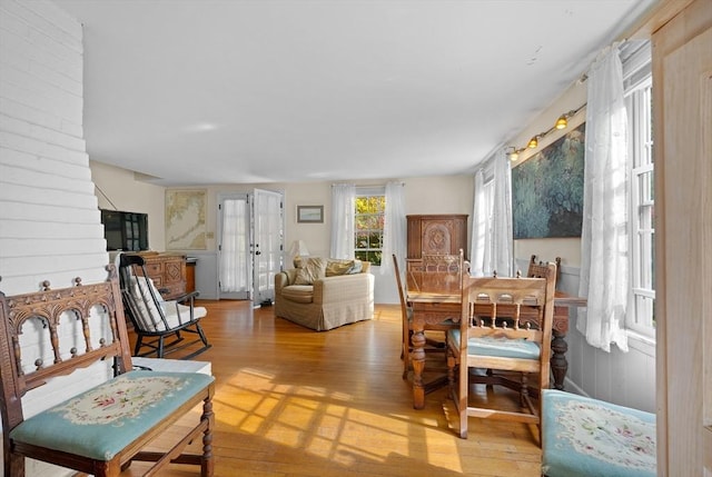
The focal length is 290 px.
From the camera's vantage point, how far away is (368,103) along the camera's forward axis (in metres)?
2.51

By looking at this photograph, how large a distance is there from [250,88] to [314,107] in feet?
1.80

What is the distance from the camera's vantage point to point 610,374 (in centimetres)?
179

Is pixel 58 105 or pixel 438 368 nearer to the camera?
pixel 58 105

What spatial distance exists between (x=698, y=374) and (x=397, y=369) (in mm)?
2384

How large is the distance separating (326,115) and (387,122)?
611mm

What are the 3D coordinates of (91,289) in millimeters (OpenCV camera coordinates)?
(-1212, 235, 1349)

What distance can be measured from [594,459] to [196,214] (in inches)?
259

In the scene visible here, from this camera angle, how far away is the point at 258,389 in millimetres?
2305

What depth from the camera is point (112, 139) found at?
11.0ft

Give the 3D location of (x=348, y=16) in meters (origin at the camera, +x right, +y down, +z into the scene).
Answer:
(-0.04, -1.15, 1.52)

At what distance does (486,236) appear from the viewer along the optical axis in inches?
175

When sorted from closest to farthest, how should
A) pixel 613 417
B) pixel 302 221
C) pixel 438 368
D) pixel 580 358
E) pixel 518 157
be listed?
1. pixel 613 417
2. pixel 580 358
3. pixel 438 368
4. pixel 518 157
5. pixel 302 221

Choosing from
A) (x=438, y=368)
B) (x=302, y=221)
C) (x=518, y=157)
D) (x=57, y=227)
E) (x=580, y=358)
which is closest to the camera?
(x=57, y=227)

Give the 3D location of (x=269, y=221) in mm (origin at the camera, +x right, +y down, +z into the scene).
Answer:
(-1624, -314, 5539)

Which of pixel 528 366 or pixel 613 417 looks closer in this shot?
pixel 613 417

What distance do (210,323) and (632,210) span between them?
466 centimetres

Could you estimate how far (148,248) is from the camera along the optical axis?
4.92m

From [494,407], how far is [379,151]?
9.86 ft

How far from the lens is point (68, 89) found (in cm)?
146

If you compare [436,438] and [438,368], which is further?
[438,368]

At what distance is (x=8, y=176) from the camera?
1.20 m

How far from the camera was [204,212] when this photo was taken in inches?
236
